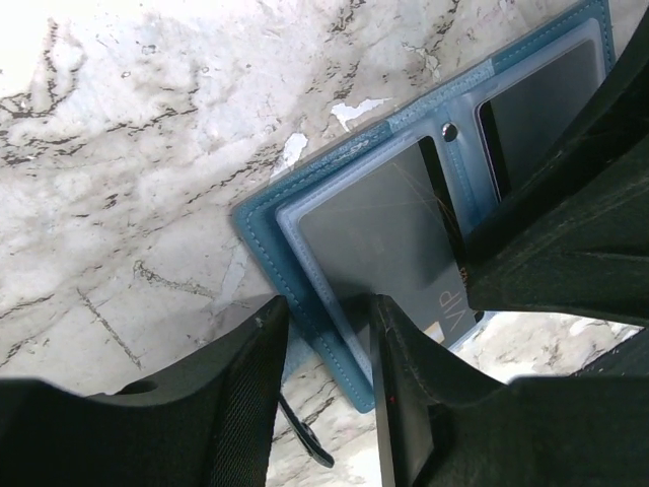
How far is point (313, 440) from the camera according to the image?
7.05 inches

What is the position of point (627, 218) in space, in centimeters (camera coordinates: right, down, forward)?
(8.1, -0.7, 11.2)

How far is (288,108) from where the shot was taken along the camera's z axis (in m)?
0.131

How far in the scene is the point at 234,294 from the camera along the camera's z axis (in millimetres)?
145

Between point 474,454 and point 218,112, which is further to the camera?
point 218,112

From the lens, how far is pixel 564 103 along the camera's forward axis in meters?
0.158

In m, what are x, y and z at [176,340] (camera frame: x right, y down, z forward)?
(-0.047, 0.031, 0.143)

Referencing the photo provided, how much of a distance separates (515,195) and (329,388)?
0.330 feet

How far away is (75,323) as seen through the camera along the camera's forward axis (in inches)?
5.11

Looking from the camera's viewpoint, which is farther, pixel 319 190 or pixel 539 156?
pixel 539 156

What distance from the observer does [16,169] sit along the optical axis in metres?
0.112

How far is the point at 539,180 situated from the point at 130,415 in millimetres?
133

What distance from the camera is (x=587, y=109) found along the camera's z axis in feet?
0.428

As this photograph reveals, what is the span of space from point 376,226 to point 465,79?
0.058 meters

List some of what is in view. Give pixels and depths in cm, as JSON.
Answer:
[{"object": "grey card", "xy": [387, 238], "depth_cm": 14.8}, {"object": "darker card", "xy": [539, 113], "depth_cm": 15.5}]

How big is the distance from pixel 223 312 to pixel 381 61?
0.311ft

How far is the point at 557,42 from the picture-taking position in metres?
0.150

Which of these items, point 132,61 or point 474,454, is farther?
point 132,61
